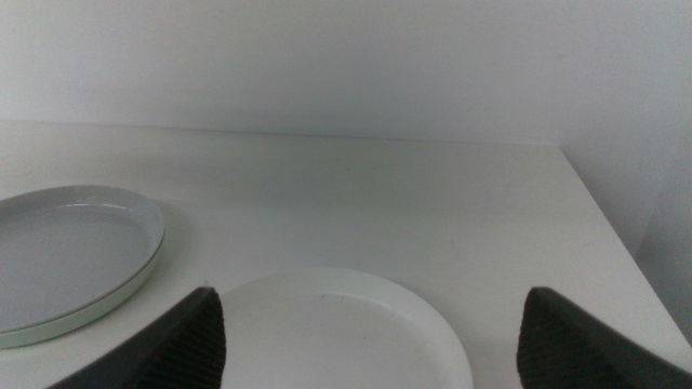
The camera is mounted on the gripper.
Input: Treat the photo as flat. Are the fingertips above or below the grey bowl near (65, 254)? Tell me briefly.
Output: The fingertips appear below the grey bowl near (65, 254) in the photo.
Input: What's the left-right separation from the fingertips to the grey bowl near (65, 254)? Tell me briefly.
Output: Roughly 0.236 m left.
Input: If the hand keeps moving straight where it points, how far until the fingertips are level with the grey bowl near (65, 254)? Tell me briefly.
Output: 0.258 m forward.
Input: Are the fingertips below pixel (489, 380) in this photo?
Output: No.
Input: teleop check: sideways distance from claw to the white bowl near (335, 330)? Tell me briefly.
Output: Close to 0.013 m left.
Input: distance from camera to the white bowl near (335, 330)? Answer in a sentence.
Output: It's roughly 0.336 m from the lens.
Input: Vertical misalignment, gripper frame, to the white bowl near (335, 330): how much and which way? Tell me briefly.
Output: Just 0.130 m down.
